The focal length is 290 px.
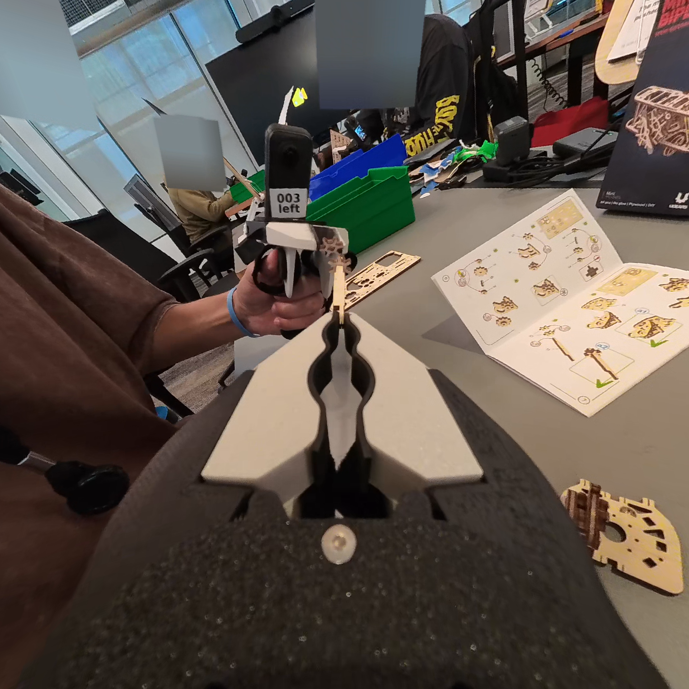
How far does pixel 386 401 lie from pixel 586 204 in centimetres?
47.8

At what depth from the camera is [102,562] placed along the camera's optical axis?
0.051 m

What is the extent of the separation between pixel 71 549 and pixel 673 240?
572 millimetres

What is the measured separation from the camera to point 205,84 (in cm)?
397.6

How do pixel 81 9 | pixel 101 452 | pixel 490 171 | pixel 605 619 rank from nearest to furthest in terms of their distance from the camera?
pixel 605 619 < pixel 101 452 < pixel 490 171 < pixel 81 9

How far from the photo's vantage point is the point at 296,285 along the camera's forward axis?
0.282m

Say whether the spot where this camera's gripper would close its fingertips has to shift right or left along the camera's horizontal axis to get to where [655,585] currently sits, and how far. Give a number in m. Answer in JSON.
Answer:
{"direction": "right", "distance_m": 0.139}

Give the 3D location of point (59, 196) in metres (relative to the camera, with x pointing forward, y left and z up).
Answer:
(3.717, 3.671, 1.899)

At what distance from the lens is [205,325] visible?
395 millimetres

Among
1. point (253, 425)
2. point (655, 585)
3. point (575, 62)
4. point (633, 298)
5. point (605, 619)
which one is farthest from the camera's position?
point (575, 62)

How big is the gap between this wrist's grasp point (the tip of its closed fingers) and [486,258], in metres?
0.195

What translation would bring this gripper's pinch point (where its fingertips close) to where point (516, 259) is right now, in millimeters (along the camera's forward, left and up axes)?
(122, -164, 65)

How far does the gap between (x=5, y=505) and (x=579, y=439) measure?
15.04 inches

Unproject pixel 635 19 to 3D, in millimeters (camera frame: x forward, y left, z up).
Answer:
(314, -316, 353)

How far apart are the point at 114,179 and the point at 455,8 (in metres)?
5.750

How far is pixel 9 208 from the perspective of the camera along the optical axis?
0.299 m

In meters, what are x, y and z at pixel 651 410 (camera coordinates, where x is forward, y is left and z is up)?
(0.181, -0.193, -0.042)

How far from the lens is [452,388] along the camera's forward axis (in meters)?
0.088

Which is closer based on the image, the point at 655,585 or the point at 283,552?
the point at 283,552

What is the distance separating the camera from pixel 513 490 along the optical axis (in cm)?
6.1

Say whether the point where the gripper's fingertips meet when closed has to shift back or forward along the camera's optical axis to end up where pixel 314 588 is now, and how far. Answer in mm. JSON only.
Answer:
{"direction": "back", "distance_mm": 108}

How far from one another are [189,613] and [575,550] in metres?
0.065

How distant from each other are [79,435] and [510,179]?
0.713 metres

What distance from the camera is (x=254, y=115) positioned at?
3.191m

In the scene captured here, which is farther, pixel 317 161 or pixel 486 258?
pixel 317 161

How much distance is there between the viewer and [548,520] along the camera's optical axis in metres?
0.056

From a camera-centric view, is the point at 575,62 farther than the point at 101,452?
Yes
